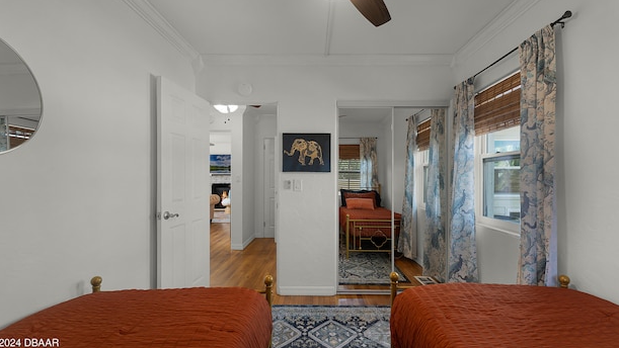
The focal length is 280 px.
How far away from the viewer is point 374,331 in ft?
7.31

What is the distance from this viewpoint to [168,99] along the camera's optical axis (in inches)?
92.0

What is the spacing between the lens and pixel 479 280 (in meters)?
2.53

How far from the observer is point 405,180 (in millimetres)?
3095

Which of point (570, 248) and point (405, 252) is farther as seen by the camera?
point (405, 252)

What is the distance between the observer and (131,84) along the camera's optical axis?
207 centimetres

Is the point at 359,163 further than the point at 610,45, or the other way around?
the point at 359,163

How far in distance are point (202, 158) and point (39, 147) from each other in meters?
1.49

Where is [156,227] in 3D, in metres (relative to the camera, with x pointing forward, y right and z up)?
(2.29, -1.25, -0.44)

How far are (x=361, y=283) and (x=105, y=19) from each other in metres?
3.20

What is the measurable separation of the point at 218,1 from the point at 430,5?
161 cm

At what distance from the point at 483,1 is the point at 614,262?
1895mm

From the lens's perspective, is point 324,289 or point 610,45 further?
point 324,289

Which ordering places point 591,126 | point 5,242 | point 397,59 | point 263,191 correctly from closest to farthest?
1. point 5,242
2. point 591,126
3. point 397,59
4. point 263,191

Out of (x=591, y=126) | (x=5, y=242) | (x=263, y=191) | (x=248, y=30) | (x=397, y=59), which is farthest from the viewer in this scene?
(x=263, y=191)

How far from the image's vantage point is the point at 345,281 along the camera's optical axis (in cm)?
312

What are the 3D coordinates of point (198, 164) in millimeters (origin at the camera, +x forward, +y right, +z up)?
(2776, -1109, 94)

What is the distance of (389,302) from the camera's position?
2.75 m

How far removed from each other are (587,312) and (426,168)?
2060 mm

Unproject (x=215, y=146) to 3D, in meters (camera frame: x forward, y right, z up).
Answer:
(9.55, -3.23, 0.95)

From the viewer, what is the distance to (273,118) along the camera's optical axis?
556 centimetres

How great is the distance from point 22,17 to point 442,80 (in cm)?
330

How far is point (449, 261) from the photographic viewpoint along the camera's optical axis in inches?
110
